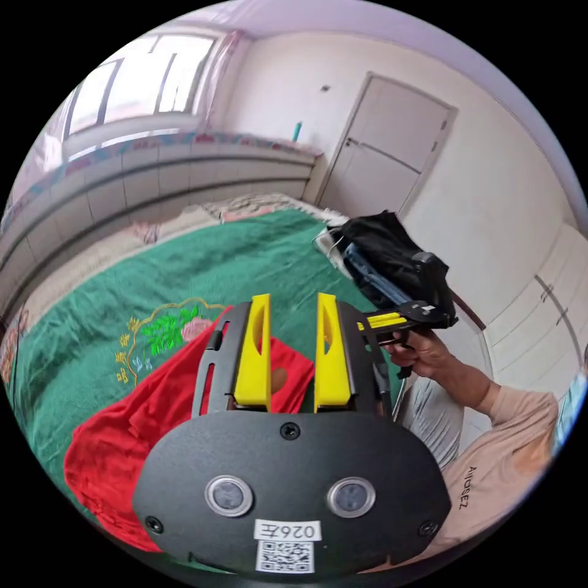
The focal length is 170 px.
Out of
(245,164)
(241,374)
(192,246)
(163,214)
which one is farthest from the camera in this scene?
(245,164)

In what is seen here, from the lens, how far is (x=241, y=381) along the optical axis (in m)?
0.069

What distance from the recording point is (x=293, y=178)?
219.7cm

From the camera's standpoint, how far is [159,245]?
1.674 ft

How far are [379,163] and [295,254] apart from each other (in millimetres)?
2390

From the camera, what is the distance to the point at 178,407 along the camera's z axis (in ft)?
0.857

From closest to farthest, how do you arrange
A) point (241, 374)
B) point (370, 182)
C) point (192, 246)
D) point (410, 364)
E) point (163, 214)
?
point (241, 374)
point (410, 364)
point (192, 246)
point (163, 214)
point (370, 182)

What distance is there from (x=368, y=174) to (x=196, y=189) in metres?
2.264

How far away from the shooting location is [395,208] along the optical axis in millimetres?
2083

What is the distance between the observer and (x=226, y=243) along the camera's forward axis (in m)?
0.623

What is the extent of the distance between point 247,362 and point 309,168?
3089mm

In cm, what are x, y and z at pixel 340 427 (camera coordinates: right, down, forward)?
(1.5, 4.2, 4.8)

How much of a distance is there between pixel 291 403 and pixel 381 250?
57.6 cm

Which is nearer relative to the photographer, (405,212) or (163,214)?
(163,214)

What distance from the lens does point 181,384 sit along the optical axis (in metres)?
0.291

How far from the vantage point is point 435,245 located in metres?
2.040

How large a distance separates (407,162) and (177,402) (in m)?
3.063

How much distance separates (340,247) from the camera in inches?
28.85

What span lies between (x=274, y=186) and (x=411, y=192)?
196.1 cm

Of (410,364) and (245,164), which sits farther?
(245,164)

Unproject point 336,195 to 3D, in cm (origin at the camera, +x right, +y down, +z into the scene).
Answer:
(65.8, -170.3, 242.6)

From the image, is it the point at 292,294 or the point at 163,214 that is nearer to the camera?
the point at 292,294

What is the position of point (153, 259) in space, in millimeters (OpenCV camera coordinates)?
(-489, -143, 462)
